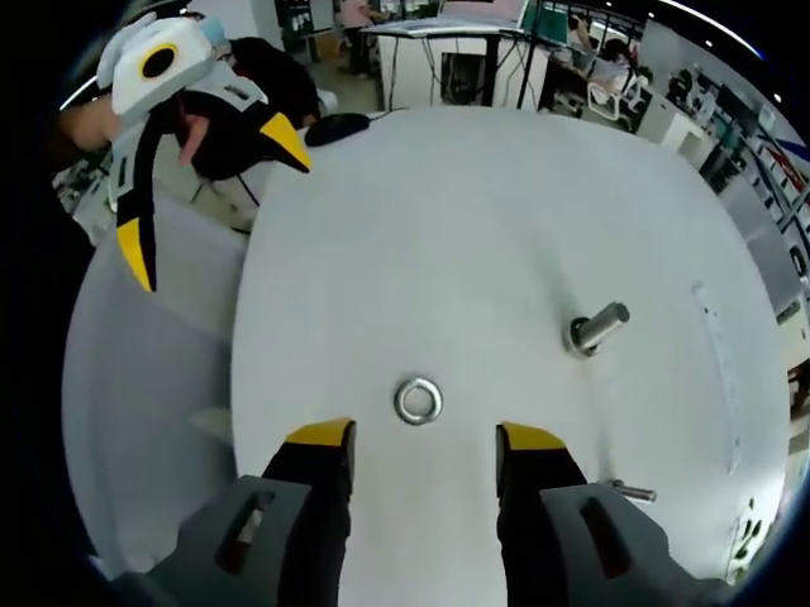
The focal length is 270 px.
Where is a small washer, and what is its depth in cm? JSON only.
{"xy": [414, 385], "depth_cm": 18.9}
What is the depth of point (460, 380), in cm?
19.1
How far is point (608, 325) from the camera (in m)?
0.14
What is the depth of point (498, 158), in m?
0.31
